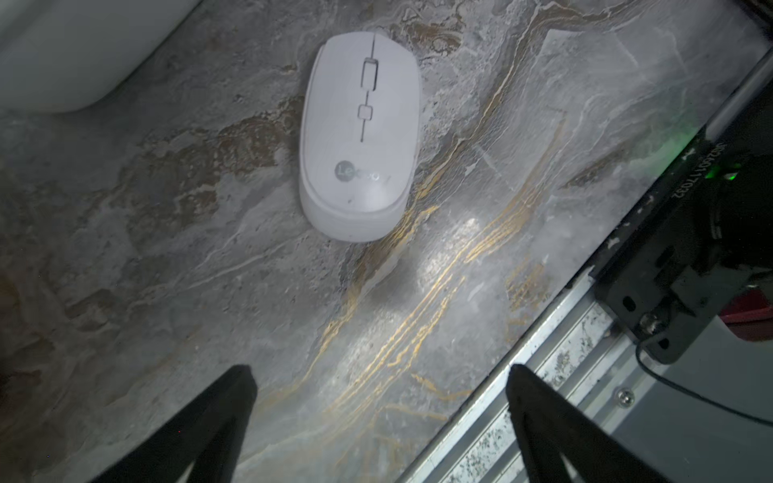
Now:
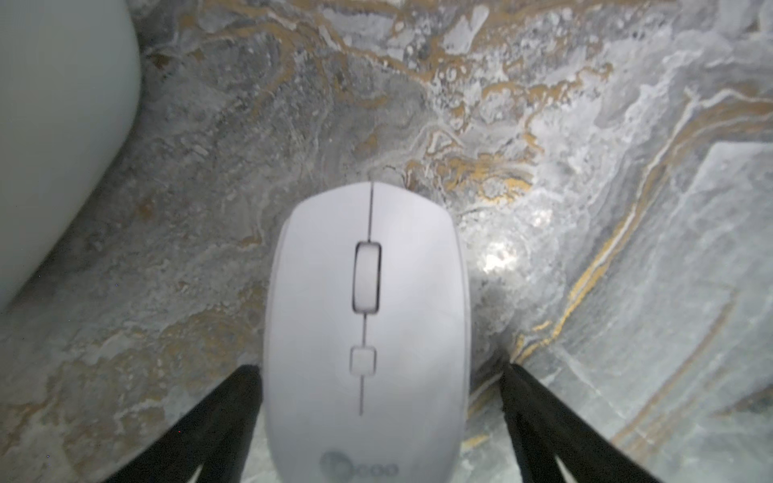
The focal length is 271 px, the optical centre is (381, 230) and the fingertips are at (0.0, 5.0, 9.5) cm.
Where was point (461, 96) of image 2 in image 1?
out of view
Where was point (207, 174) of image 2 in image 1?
[262, 20]
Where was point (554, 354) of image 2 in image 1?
[475, 150]
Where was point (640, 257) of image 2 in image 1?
[518, 91]
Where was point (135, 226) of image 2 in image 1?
[207, 52]
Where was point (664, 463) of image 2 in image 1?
[536, 220]
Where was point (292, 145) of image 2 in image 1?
[320, 7]
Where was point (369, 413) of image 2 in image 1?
[366, 141]
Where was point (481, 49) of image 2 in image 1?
out of view
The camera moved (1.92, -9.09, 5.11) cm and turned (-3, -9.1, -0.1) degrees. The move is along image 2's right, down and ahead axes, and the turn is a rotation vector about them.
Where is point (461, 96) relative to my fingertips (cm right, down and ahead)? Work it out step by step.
In image 1: out of view, so can't triangulate
Estimated depth ≈ 8.3 cm
Right of the camera ≈ 2.4 cm
Down from the camera ≈ -3.8 cm
From the fingertips = (right, down, depth) - fingertips = (2.4, -3.8, 8.3) - (0.0, 5.0, 9.5) = (2.4, -8.8, -1.2) cm
If I closed now, would that point be between the fingertips? no
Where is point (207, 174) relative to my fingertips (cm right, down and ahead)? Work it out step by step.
In image 1: (262, 20)
Lens distortion: small, but non-square pixels can throw off triangulation
Estimated depth ≈ 8.9 cm
Right of the camera ≈ -5.8 cm
Down from the camera ≈ -1.7 cm
From the fingertips = (right, down, depth) - fingertips = (-5.8, -1.7, 8.9) - (0.0, 5.0, 9.5) = (-5.8, -6.7, -0.6) cm
If I closed now, would that point be between the fingertips? no
